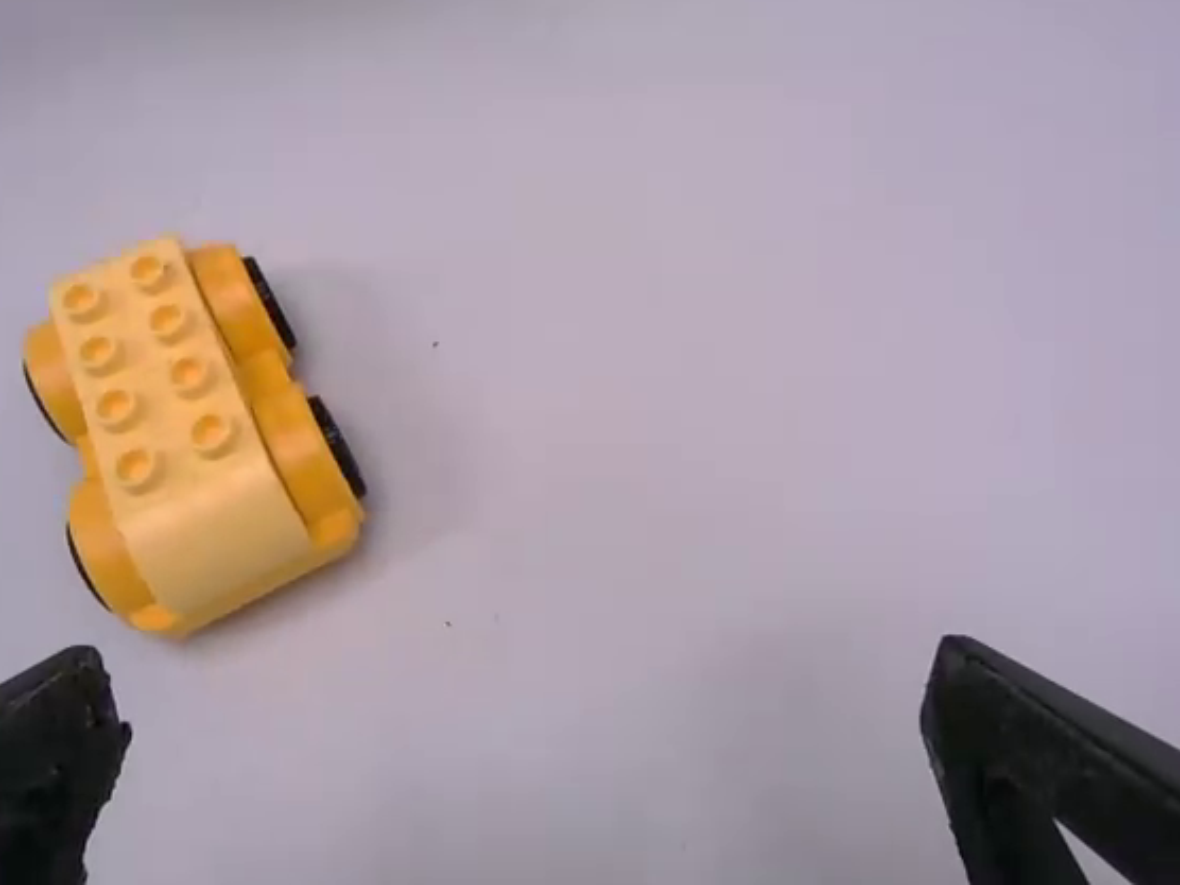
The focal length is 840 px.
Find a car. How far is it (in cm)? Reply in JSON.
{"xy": [183, 429], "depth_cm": 17.3}
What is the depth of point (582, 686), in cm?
18.0
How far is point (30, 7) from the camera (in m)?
0.31
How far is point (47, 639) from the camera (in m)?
0.19
